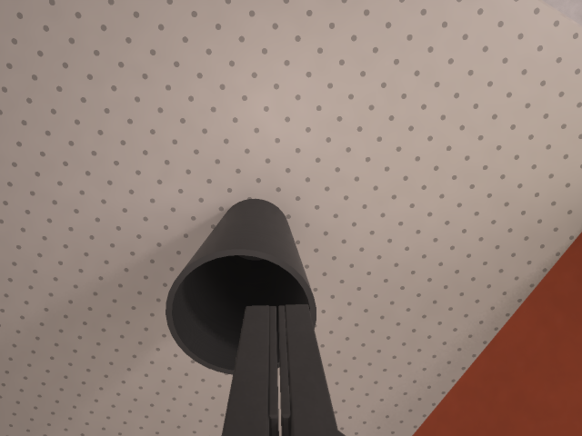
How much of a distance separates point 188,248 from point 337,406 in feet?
0.660

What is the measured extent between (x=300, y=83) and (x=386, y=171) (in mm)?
84

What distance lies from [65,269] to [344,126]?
0.764ft

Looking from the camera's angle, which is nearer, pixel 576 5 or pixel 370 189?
pixel 370 189

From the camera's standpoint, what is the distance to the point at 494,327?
0.314 metres

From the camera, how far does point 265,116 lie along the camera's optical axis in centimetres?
24.7

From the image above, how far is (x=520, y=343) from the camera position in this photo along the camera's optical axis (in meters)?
0.624

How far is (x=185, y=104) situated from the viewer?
243 millimetres

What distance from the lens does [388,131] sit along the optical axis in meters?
0.252

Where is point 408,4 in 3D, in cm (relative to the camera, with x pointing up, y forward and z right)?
(12.8, 22.5, 7.1)

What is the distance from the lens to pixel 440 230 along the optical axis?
0.280m

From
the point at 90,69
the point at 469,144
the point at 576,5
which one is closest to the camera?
the point at 90,69

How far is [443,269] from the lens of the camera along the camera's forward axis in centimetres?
29.2

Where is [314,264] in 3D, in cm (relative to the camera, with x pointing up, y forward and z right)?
(-3.6, 28.8, 1.8)

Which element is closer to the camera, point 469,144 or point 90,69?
point 90,69

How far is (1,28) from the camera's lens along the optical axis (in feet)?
0.734
